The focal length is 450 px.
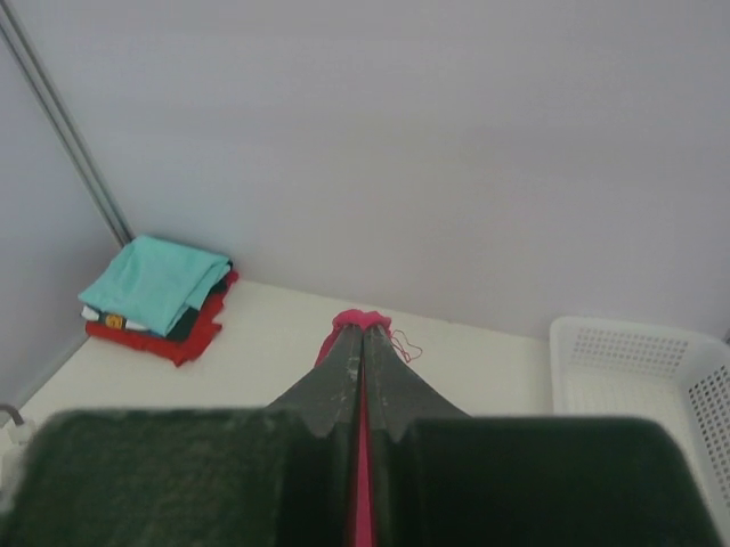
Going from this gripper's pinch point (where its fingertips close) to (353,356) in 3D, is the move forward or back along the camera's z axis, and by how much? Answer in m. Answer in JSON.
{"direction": "back", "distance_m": 0.039}

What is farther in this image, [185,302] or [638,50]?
[185,302]

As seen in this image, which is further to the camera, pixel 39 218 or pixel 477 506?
pixel 39 218

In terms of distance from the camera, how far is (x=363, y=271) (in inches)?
34.05

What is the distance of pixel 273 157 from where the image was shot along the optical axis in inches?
29.20

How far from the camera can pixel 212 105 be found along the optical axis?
709 millimetres

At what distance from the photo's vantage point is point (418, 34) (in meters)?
0.538

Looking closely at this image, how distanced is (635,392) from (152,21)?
962 mm

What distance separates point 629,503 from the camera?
2.9cm

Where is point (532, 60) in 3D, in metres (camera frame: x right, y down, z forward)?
(0.195, -0.257, 0.518)

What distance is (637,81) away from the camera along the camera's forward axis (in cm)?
49.8

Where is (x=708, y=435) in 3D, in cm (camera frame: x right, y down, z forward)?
(52.1, 23.8, 67.0)

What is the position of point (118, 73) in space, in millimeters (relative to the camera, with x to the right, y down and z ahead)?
(-409, -340, 725)

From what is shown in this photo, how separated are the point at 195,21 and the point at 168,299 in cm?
48.3

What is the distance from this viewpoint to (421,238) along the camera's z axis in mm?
761

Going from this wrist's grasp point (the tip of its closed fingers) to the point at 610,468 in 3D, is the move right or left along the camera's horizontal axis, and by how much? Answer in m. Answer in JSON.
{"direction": "right", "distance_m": 0.018}

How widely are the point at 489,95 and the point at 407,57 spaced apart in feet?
0.375

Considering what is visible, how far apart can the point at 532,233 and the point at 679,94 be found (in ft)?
0.825

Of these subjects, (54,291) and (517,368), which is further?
(54,291)

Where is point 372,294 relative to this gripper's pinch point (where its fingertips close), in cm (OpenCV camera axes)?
(1.4, 1.3, 75.2)

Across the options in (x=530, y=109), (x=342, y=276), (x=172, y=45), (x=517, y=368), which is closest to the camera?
(x=530, y=109)

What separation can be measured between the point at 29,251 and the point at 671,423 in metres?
1.168

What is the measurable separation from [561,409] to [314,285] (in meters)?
0.521

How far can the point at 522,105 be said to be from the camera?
0.556 m

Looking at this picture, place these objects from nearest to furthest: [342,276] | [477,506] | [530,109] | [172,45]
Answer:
[477,506] < [530,109] < [172,45] < [342,276]

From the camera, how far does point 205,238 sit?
95.0 centimetres

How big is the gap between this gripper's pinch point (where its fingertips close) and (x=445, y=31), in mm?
500
